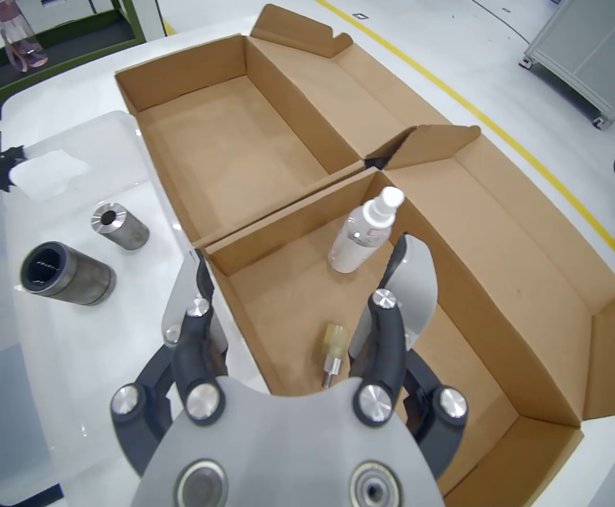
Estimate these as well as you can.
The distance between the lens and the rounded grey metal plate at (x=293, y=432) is 5.2 cm.
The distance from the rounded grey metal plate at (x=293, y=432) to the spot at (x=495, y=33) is 373.6 cm.
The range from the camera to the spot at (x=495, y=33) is 213.1 cm.
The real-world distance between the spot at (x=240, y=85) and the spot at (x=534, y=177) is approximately 173.3 cm.
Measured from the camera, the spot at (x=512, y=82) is 171.3 cm away.
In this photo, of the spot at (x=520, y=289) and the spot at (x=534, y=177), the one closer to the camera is the spot at (x=520, y=289).
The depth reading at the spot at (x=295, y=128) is 36.0 cm.
